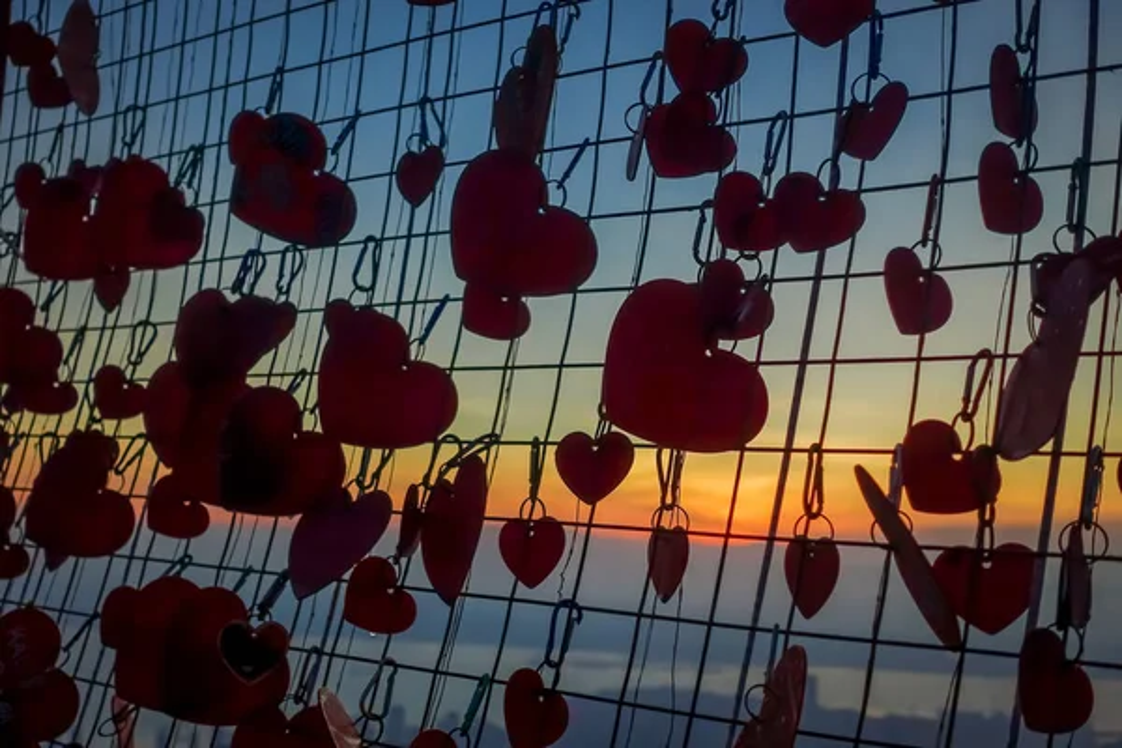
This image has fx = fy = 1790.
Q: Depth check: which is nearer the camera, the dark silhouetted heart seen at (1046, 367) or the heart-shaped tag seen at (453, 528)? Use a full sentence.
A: The dark silhouetted heart seen at (1046, 367) and the heart-shaped tag seen at (453, 528) differ in depth, and the closer of them is the dark silhouetted heart.
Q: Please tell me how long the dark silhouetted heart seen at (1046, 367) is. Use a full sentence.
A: Taking its longest dimension, the dark silhouetted heart seen at (1046, 367) measures about 0.100 meters.
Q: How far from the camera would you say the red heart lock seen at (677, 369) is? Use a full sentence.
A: From the viewpoint of this photo, the red heart lock seen at (677, 369) is 0.870 meters away.
